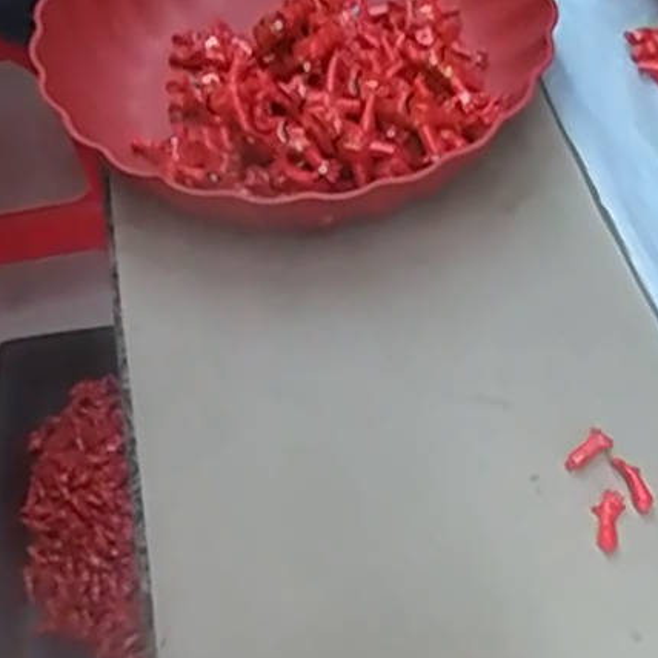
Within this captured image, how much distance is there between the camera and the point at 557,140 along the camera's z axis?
0.472m

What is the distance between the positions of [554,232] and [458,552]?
0.157 m

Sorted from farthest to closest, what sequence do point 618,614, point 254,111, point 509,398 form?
point 254,111 → point 509,398 → point 618,614

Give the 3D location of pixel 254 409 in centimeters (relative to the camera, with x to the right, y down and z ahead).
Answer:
(-3.0, 3.3, 40.4)

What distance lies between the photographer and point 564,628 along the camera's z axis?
35.0 cm

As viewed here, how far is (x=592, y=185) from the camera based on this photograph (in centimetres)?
45.3

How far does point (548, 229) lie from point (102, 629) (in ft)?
2.649

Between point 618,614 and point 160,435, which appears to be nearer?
point 618,614

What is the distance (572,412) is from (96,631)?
822 mm

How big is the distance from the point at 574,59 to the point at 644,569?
0.259 m

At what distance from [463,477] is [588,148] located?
0.178 metres

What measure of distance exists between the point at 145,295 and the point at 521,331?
0.165m

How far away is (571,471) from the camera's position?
15.05 inches

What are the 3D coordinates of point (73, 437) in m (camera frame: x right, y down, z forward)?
(-0.301, 0.128, 1.184)

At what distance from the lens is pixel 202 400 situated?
40.9 cm

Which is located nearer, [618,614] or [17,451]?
[618,614]

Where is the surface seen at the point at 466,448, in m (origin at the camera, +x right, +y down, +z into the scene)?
(0.054, 0.047, 0.389)

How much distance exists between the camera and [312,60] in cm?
43.6

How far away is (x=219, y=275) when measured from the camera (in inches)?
17.02

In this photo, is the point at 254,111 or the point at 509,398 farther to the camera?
the point at 254,111

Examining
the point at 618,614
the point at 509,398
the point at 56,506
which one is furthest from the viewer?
the point at 56,506

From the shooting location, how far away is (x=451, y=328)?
420 millimetres

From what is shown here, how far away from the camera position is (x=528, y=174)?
46.6 centimetres
